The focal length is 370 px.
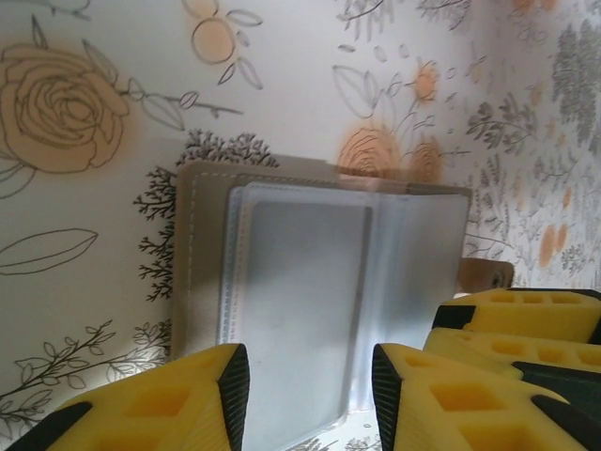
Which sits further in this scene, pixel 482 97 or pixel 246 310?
pixel 482 97

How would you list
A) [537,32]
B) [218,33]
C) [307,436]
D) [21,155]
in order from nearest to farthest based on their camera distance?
[21,155], [218,33], [307,436], [537,32]

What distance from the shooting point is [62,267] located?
0.274 feet

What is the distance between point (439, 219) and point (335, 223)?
71 mm

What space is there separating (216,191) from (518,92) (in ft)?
0.72

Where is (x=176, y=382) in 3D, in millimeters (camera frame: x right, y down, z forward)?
(-25, 30, 70)

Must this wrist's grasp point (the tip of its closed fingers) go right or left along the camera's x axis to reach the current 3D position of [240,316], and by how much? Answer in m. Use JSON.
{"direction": "left", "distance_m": 0.021}

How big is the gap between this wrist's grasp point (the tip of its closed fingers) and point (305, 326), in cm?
3.3

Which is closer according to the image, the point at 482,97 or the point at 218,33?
the point at 218,33

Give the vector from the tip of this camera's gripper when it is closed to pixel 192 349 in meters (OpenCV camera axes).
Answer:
(-0.033, 0.001, 0.010)

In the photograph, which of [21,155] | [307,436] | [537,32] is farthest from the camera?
[537,32]

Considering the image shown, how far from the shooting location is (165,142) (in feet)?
0.31

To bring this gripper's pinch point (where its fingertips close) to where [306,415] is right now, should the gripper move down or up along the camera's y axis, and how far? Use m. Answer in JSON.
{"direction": "down", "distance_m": 0.037}

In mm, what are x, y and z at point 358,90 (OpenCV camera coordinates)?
(20, -51, 137)

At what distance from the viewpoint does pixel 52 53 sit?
0.250 ft

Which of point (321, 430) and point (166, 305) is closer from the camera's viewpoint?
point (166, 305)

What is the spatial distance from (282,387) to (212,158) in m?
0.08

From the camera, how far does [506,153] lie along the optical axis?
23.3 centimetres

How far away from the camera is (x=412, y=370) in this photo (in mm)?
73

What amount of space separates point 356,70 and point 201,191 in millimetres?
76

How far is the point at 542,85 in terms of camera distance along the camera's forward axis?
0.836ft

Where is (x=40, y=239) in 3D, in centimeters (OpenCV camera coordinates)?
(-5.8, 0.3, 8.0)

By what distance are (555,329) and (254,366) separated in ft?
0.40

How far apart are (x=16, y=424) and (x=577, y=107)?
412 millimetres

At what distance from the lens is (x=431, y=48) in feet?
0.53

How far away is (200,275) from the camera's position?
0.10 meters

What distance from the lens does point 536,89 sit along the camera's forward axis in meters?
0.25
